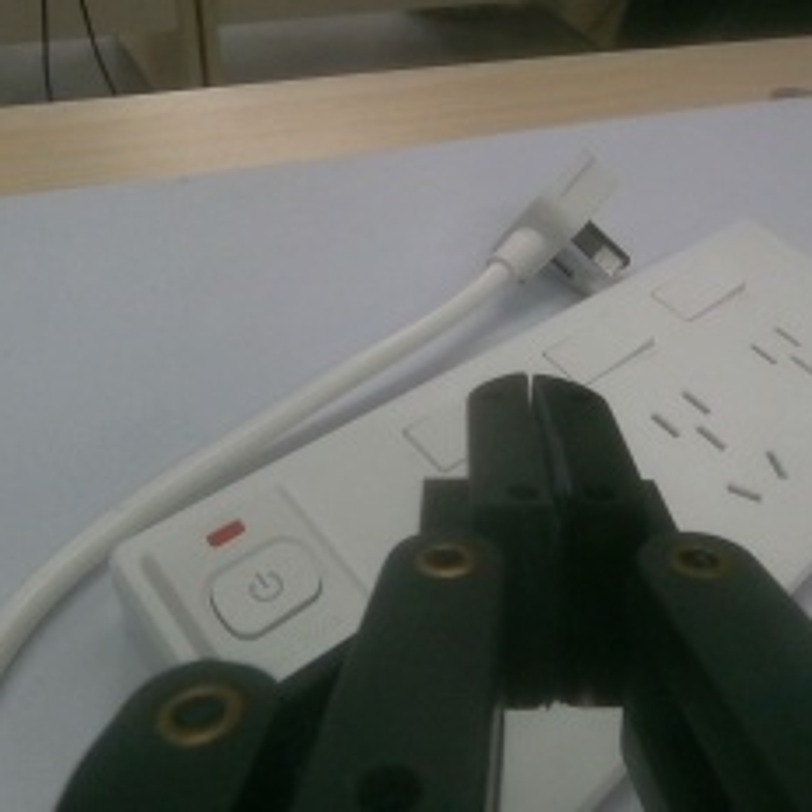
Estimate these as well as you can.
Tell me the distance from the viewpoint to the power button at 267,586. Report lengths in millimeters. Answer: 135 mm.
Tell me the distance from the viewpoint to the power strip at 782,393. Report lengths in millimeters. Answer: 193 mm.
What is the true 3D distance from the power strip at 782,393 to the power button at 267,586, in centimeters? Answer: 13.4 cm.
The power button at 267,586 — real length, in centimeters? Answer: 1.9 cm.
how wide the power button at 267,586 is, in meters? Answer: 0.014 m.
